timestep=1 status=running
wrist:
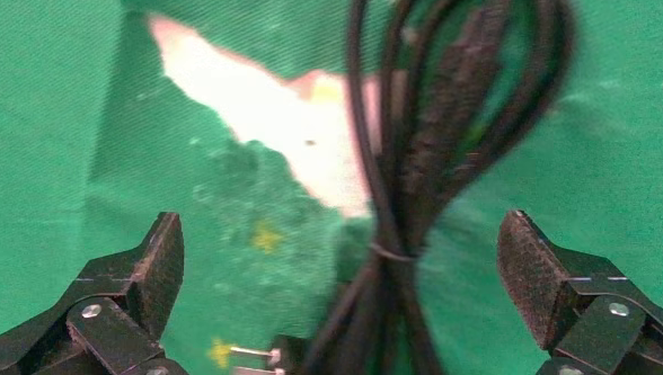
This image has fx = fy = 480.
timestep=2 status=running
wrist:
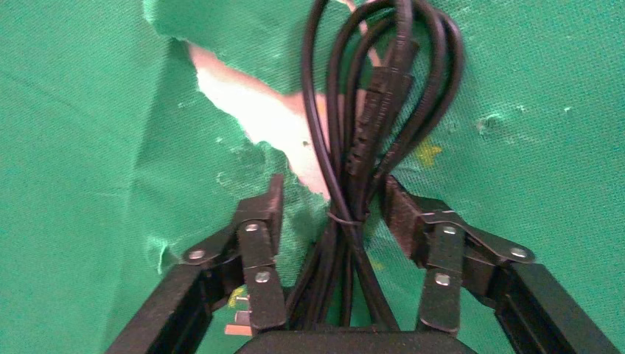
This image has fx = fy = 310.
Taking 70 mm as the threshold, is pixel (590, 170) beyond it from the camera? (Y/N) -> Y
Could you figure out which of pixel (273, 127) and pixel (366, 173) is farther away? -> pixel (273, 127)
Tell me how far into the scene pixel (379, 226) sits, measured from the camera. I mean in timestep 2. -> 174 mm
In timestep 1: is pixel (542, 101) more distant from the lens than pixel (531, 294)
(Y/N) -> Y
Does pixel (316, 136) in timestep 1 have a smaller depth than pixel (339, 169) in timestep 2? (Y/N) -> N
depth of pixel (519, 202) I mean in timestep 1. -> 185 mm
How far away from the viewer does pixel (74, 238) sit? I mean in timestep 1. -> 217 mm
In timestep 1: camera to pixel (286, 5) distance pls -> 181 mm
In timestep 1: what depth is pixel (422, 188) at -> 164 mm
